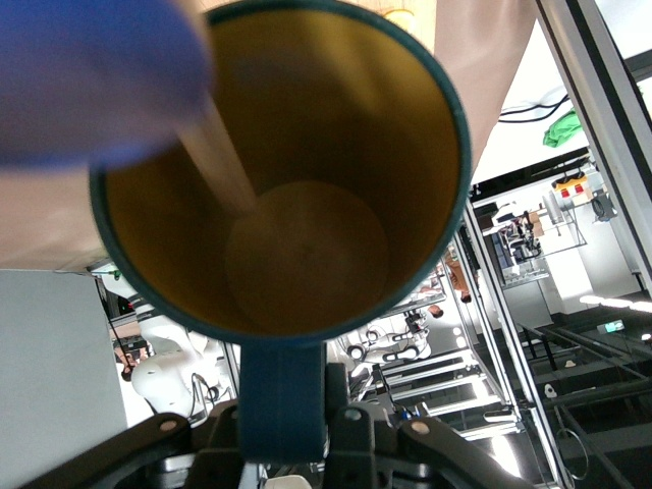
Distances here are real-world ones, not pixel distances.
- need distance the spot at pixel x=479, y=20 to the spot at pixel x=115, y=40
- About 56.0 cm.
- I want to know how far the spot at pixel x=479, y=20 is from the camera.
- That's 51.6 cm.
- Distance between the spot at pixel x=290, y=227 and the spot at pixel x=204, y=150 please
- I'd say 6.1 cm.
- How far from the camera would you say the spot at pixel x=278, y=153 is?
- Around 14.2 cm.
